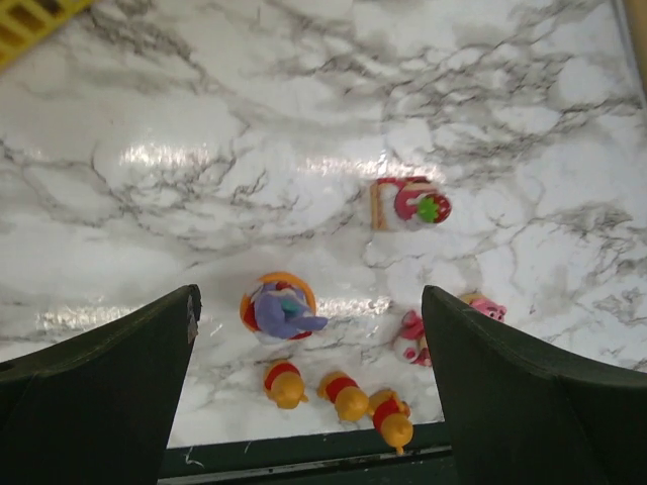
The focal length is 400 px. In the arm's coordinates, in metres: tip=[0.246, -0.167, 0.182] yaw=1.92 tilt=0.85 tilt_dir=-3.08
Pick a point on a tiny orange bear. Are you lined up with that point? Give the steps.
Tiny orange bear: pixel (338, 388)
Where the gripper would land if it went straight down: (251, 257)
Error right in the image ≈ 0.063 m
Error up in the image ≈ -0.104 m
Image right, in the arm's axes = (cos(yaw), sin(yaw)) = (cos(1.92), sin(1.92)) = (-0.342, 0.940)
Image up, in the arm's axes = (-sin(yaw), cos(yaw)) = (-0.940, -0.342)
Move = error right * image right + error up * image up = 0.063 * (-0.342, 0.940) + (-0.104) * (-0.940, -0.342) = (0.076, 0.095) m
Goal = tip + move = (0.246, -0.167) + (0.076, 0.095) = (0.322, -0.072) m
Length of the move = sqrt(0.076^2 + 0.095^2) = 0.122 m
Lined up (within 0.02 m)? 0.122 >= 0.02, so no
